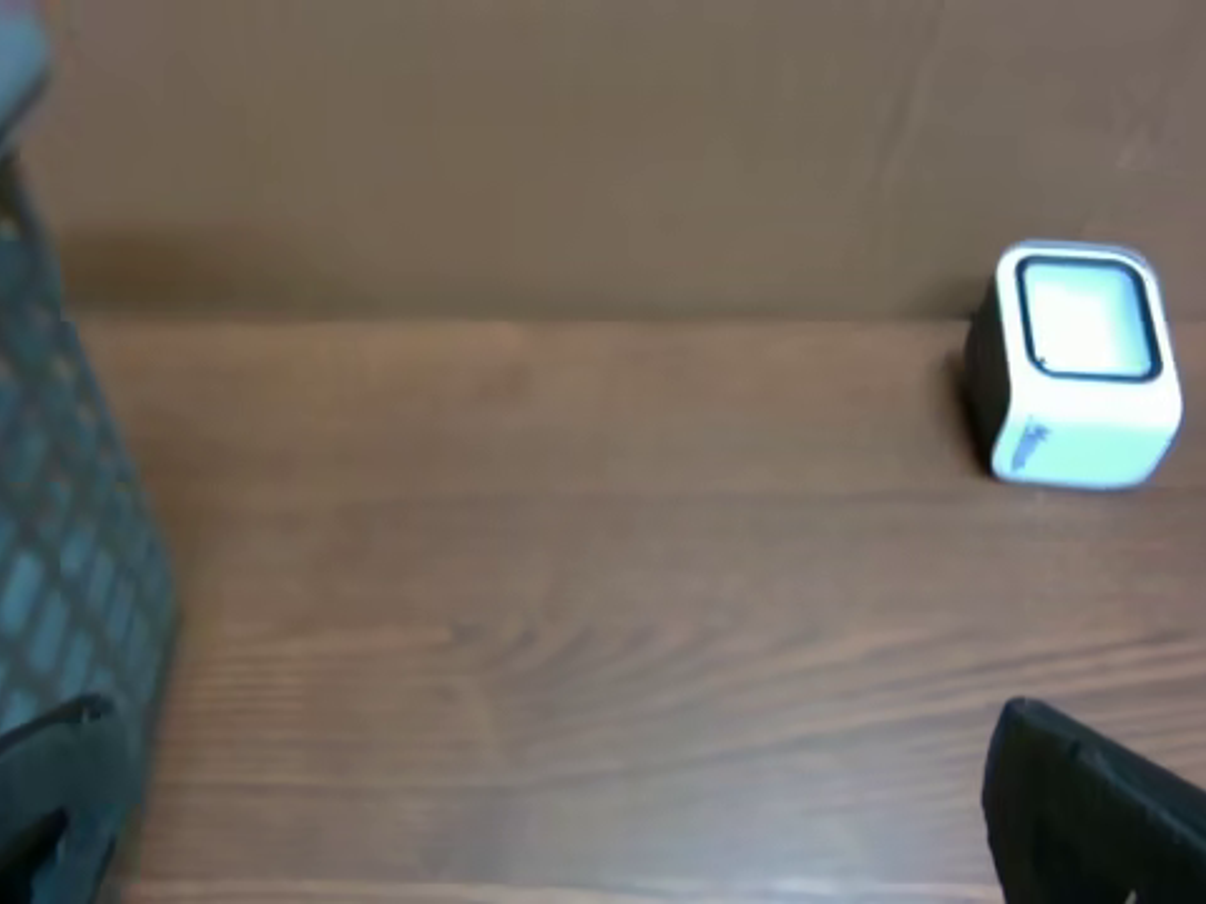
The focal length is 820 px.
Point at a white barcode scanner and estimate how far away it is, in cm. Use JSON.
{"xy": [1076, 403], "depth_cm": 43.8}
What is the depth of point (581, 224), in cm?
54.3
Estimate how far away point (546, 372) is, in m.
0.546
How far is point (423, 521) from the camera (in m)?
0.462
